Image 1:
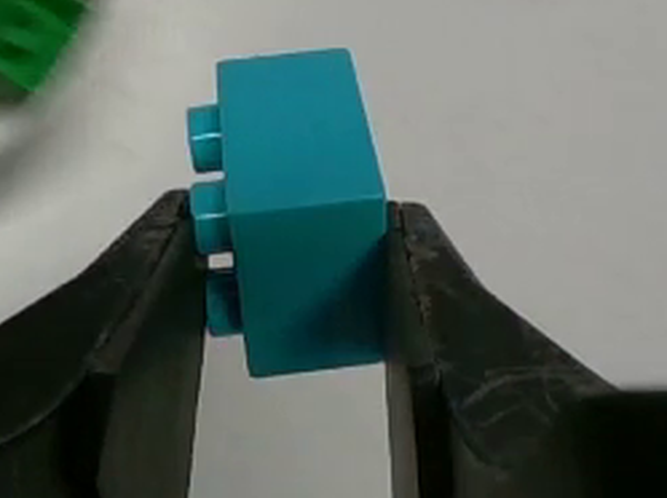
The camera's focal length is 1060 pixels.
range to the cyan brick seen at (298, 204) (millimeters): 132
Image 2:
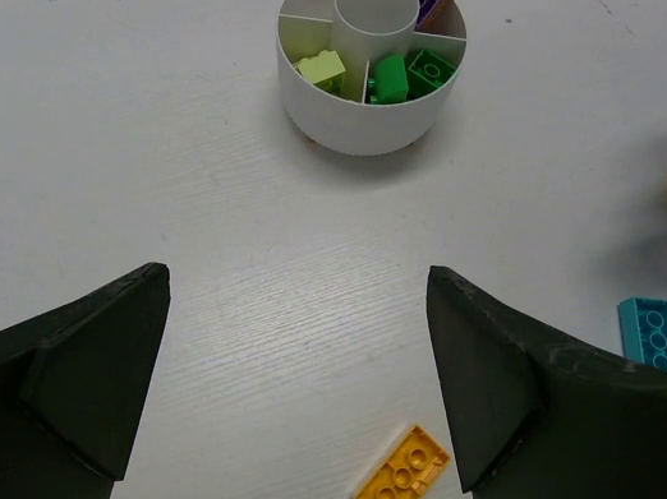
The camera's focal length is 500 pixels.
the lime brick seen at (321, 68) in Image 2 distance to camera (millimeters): 371
